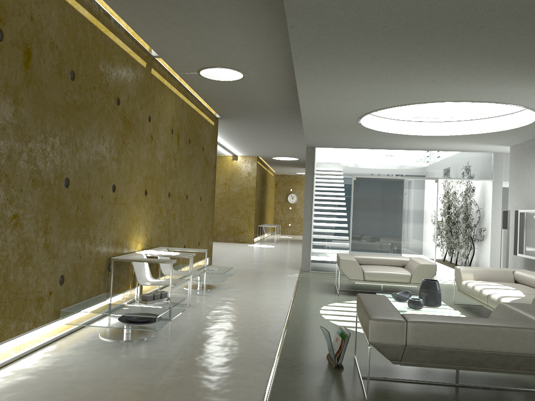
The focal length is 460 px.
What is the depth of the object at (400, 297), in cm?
582.0
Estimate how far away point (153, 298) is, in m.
4.670
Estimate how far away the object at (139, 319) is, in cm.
436.1
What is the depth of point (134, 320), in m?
4.348
